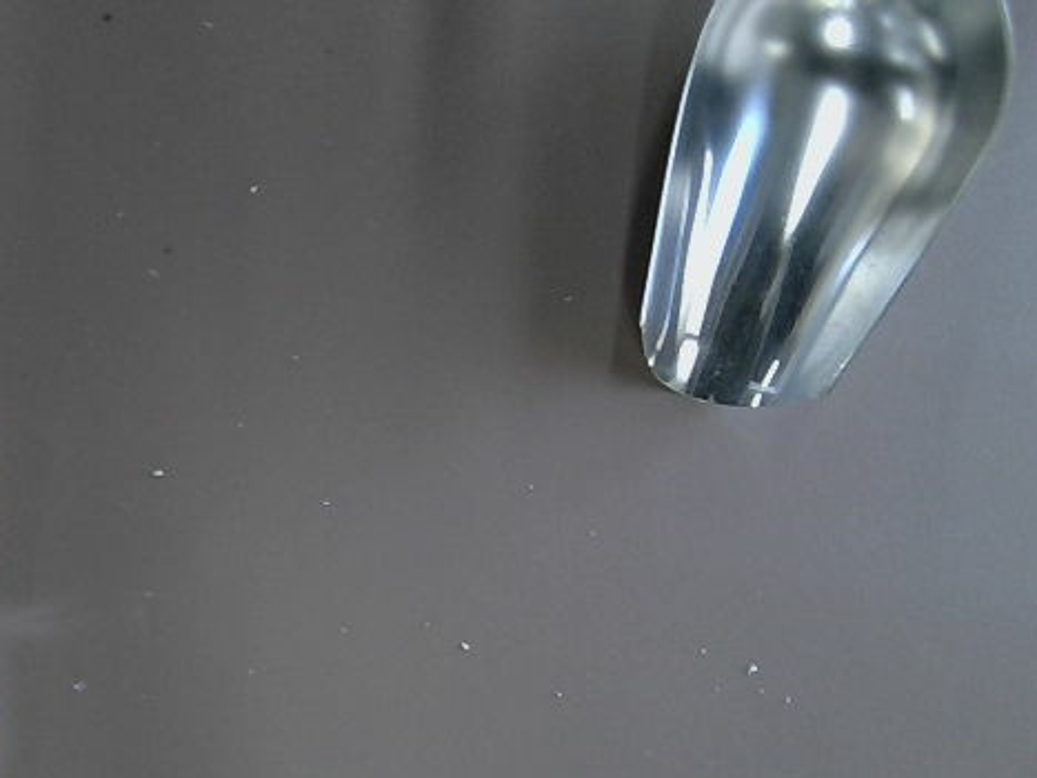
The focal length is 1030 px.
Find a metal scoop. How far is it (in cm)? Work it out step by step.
Pixel: (836, 123)
Opposite edges: (668, 164), (941, 217)
Span in the image = √((941 − 668)² + (217 − 164)²) = 278 px
Real span ≈ 9.0 cm
Distance from the camera = focal length × real span ÷ span in the image = 1030 × 9.0 ÷ 278 = 33.3 cm
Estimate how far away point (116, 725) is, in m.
0.341
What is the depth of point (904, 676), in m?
0.369
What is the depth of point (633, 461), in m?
0.352
